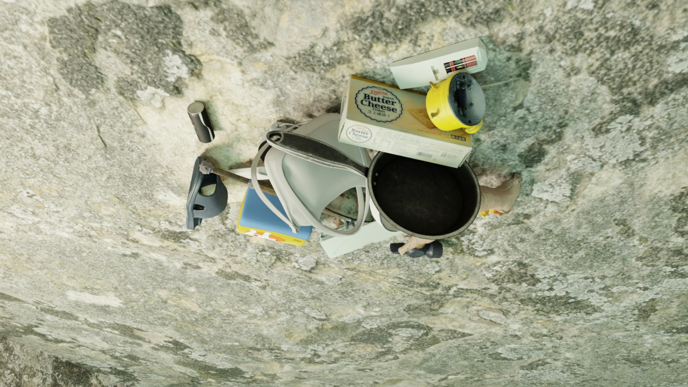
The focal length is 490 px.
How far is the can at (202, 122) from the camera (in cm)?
90.2
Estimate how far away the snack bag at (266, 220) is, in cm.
112.2
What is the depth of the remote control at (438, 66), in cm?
75.1
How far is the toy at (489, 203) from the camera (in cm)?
94.0
